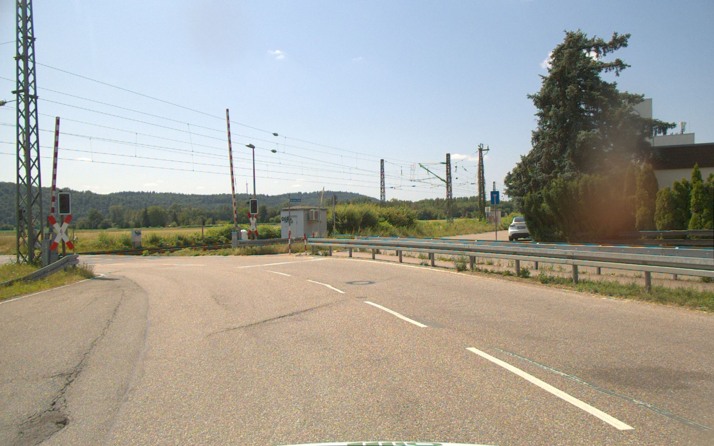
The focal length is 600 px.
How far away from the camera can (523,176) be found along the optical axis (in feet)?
97.2

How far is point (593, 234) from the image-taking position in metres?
25.2

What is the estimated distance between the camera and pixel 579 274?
13.7 m

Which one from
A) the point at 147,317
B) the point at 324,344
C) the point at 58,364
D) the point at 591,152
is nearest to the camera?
the point at 58,364

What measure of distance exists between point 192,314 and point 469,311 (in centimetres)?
472

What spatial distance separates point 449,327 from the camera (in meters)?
8.57

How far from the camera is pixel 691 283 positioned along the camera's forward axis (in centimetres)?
1148

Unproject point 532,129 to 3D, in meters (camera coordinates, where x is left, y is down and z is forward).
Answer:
(-8.77, -4.44, 31.04)

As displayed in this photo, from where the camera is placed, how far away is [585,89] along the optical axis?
29718mm

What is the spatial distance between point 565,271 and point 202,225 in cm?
4424

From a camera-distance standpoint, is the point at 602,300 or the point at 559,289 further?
the point at 559,289

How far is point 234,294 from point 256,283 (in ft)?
7.63

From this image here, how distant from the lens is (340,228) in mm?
40191

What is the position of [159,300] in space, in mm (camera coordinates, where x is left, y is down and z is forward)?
(4235, 1604, 12503)

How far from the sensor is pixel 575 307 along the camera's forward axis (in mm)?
10497

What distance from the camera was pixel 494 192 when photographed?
35189 mm

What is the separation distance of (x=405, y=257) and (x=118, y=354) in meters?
16.6

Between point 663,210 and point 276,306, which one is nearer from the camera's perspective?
point 276,306

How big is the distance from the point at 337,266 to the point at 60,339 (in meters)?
12.2

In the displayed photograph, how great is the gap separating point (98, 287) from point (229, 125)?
1738 centimetres

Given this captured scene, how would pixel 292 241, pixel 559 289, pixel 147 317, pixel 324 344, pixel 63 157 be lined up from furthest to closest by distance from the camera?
pixel 292 241 > pixel 63 157 > pixel 559 289 > pixel 147 317 > pixel 324 344

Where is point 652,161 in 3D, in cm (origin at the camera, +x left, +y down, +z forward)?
(-1406, -268, 2918)

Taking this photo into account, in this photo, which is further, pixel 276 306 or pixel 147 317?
pixel 276 306
